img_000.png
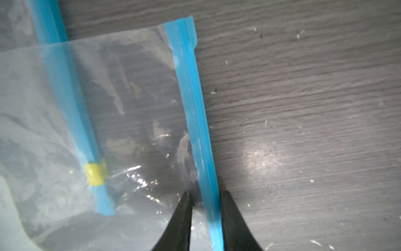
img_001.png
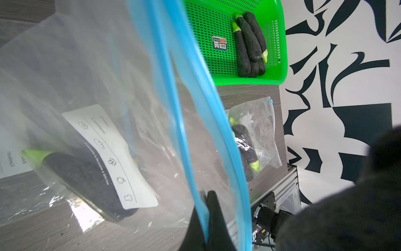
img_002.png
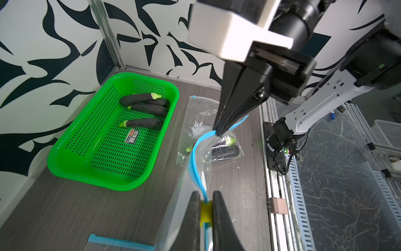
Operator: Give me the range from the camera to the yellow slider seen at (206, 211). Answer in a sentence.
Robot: In this image, the depth of the yellow slider seen at (206, 211) is roughly 8.2 centimeters.
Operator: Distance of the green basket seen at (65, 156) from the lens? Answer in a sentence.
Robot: Seen from the camera, the green basket seen at (65, 156) lies at a depth of 37.4 centimeters.
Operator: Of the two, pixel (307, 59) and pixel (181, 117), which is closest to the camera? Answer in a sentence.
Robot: Of the two, pixel (307, 59) and pixel (181, 117), the one nearest the camera is pixel (307, 59).
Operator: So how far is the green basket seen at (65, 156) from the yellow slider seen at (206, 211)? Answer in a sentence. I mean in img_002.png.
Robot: The Euclidean distance from the green basket seen at (65, 156) to the yellow slider seen at (206, 211) measures 47.6 centimeters.
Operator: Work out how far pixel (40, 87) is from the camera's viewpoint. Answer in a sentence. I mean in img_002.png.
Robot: Looking through the camera, pixel (40, 87) is about 40.2 centimeters away.
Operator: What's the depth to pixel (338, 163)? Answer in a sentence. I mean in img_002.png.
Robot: The scene depth at pixel (338, 163) is 57.1 centimeters.
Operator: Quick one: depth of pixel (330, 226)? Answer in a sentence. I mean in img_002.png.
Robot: The camera sees pixel (330, 226) at a depth of 44.6 centimeters.
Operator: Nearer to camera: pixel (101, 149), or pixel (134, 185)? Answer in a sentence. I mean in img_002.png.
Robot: Between pixel (101, 149) and pixel (134, 185), the one closer to the camera is pixel (134, 185).
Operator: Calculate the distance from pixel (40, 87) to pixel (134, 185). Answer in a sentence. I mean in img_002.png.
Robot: Between pixel (40, 87) and pixel (134, 185), the distance is 38.6 centimeters.
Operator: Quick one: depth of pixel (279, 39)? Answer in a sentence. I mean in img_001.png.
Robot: The estimated depth of pixel (279, 39) from the camera is 44.1 centimeters.
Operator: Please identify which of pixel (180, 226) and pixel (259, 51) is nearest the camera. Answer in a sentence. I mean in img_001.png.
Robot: Between pixel (180, 226) and pixel (259, 51), the one more in the foreground is pixel (180, 226).
